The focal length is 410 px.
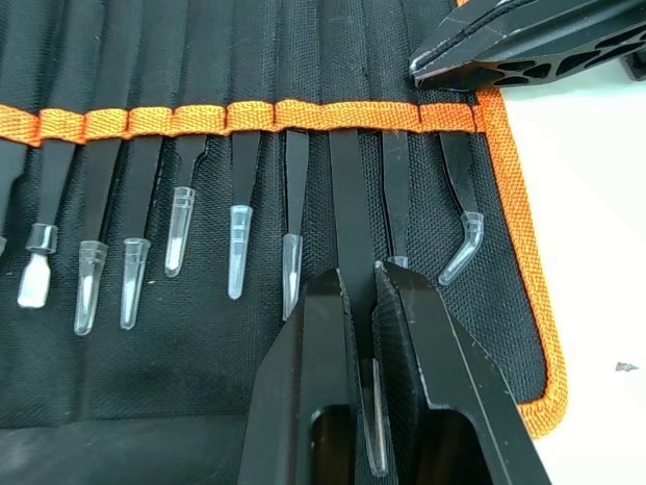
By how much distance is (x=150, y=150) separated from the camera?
120 millimetres

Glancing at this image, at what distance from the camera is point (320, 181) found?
12.0 cm

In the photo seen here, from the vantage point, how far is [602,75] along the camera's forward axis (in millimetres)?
137

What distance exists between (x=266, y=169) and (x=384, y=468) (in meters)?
0.082

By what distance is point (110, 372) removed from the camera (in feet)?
0.328

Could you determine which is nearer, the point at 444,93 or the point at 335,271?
the point at 335,271

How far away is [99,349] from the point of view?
0.104 meters

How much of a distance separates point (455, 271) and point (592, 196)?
2.02 inches

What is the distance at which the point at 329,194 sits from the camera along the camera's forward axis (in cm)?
11.8

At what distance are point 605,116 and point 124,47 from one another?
0.159 metres

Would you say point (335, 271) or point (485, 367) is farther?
point (335, 271)

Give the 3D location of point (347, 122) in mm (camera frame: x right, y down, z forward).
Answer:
(7, -36, 123)

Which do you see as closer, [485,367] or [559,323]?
[485,367]

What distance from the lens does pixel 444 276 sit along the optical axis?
112mm

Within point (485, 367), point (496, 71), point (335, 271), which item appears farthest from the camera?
point (496, 71)

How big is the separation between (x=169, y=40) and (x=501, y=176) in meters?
0.114

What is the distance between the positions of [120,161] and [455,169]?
9.9 cm

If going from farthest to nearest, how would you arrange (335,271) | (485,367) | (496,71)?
1. (496,71)
2. (335,271)
3. (485,367)

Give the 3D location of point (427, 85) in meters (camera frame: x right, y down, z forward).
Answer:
(0.032, -0.049, 0.127)

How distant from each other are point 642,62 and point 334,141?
4.11 inches

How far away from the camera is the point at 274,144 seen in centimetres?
12.2

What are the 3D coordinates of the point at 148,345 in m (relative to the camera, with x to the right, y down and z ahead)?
(-0.045, 0.026, 0.105)

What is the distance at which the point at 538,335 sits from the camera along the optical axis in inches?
4.23
